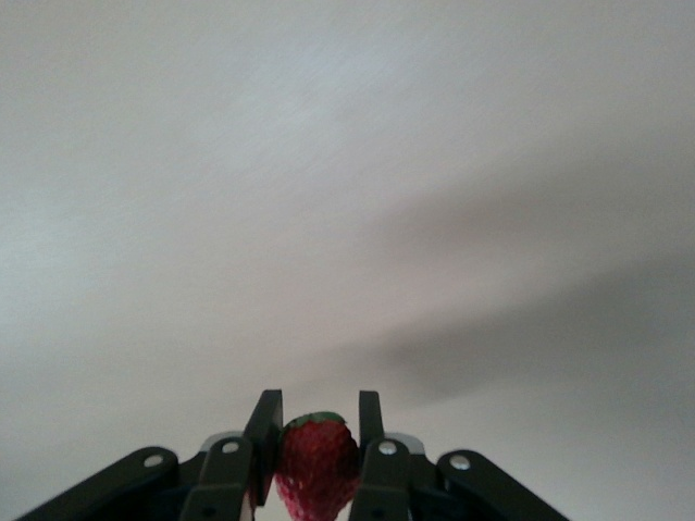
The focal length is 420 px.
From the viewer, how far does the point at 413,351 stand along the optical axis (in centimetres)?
22.3

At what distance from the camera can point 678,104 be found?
170 millimetres

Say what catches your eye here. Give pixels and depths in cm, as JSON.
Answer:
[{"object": "red strawberry", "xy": [317, 462], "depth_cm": 13.2}]

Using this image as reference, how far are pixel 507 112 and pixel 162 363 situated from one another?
240 millimetres

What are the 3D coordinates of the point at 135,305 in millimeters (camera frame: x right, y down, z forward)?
(-129, 27, 255)

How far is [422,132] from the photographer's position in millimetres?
194

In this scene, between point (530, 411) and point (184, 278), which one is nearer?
point (530, 411)

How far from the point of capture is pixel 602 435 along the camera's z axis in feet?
0.696

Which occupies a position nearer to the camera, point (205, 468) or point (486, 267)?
point (205, 468)

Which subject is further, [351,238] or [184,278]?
[184,278]

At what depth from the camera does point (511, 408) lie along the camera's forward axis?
0.718ft

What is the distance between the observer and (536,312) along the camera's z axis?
204 mm

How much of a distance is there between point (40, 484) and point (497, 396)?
0.339 metres

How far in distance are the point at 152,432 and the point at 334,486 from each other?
0.198m

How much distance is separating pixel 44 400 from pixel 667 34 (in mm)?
408

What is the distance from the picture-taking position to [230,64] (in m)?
0.205

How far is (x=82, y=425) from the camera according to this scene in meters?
0.292

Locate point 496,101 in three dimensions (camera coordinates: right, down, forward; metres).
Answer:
(0.066, -0.070, 0.184)
